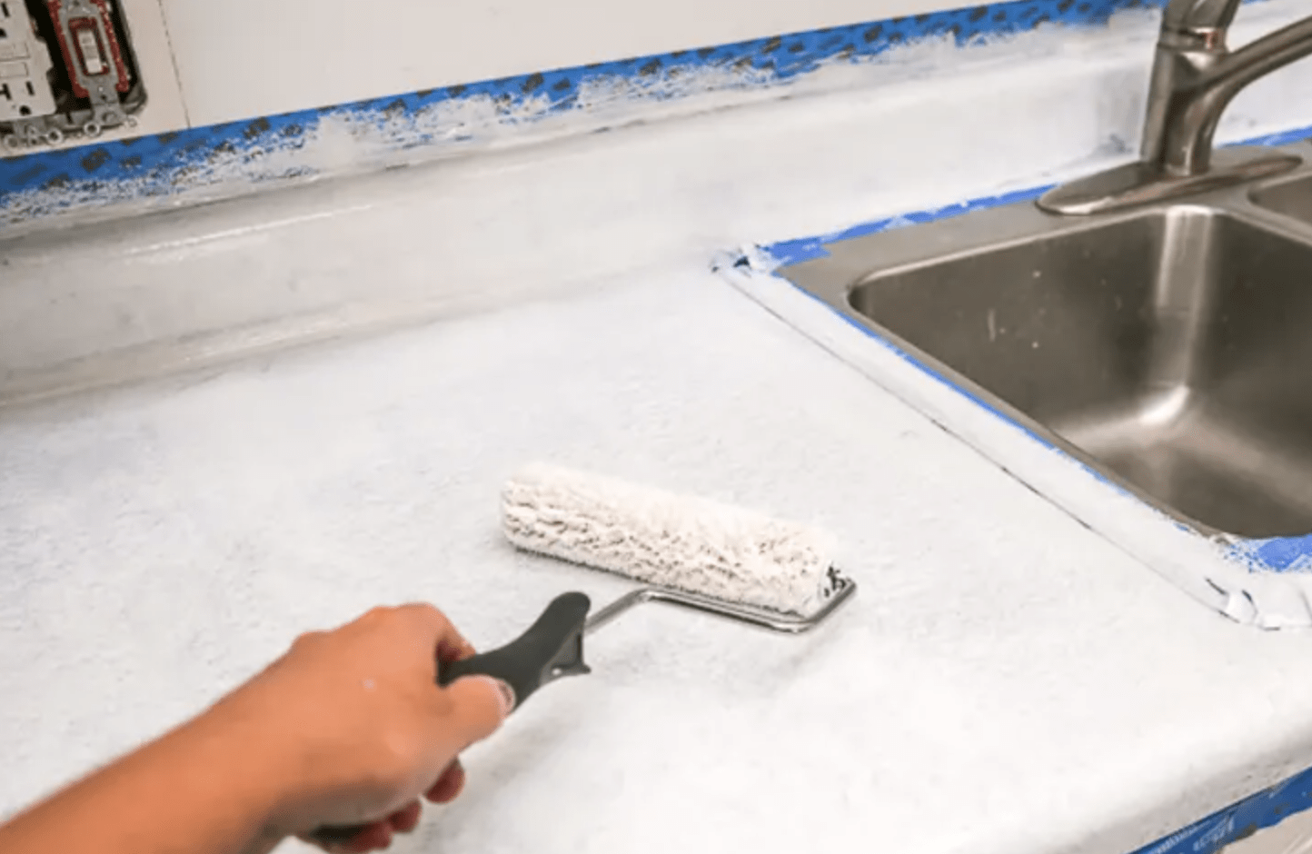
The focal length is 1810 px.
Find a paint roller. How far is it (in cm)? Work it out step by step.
Location: (653, 558)
Edges: (315, 833), (827, 538)
Size in the image = √((827 − 315)² + (833 − 538)²) = 591 px
Actual size ≈ 27.6 cm
Depth = focal length × actual size ÷ size in the image = 1810 × 27.6 ÷ 591 = 84.5 cm
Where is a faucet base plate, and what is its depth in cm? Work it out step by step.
Location: (1161, 183)
Edges: (1038, 203), (1300, 159)
Size in the image = √((1300 − 1038)² + (203 − 159)²) = 266 px
Actual size ≈ 20.0 cm
Depth = focal length × actual size ÷ size in the image = 1810 × 20.0 ÷ 266 = 136.1 cm
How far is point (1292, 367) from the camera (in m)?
1.292
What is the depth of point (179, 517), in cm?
95.0
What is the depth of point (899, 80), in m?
1.346
